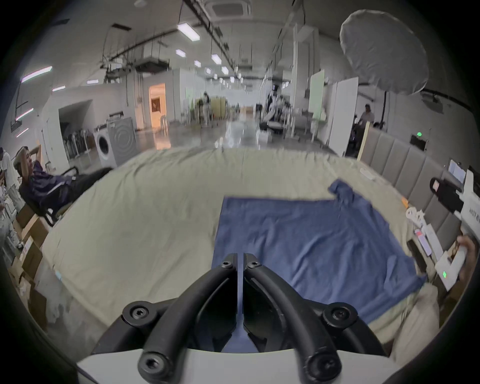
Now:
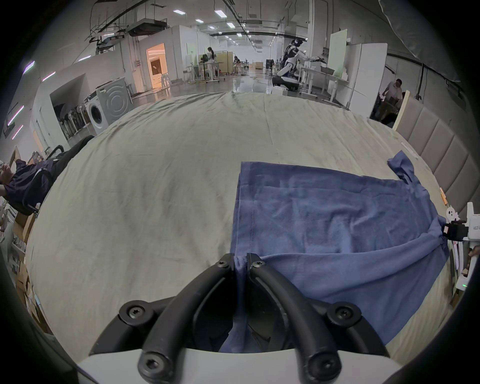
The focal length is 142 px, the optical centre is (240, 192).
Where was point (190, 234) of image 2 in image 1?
[202, 225]
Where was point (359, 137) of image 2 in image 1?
[310, 175]
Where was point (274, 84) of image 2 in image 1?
[261, 128]
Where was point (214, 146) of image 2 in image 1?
[211, 188]
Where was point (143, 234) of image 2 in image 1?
[177, 226]
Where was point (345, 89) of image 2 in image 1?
[325, 128]
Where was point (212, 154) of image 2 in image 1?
[211, 192]
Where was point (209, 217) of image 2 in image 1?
[210, 219]
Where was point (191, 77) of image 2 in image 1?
[188, 120]
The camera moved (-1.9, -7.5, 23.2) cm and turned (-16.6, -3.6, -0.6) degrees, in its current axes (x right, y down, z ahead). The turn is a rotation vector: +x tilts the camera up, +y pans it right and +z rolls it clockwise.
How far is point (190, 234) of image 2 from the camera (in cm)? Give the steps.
Same point in image 1: (202, 225)
Lens distortion: small
Corrected for the turn = (202, 225) rotated by (16.6, 3.6, 0.6) degrees = (212, 183)
Shift in y = 183 − 234 = -51 px
Pixels from centre = 183 − 192 = -9 px
Depth = (focal length × move down − pixels from centre × move ahead) / shift = (142 × (-7.5) − (-9) × 23.2) / (-51) = (-1065 − (-208.8)) / (-51) = -856.2 / (-51) = 16.8 cm
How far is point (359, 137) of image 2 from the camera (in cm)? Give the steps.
Same point in image 1: (310, 175)
Lens distortion: too large to triangulate
Estimated depth ≈ 37.1 cm
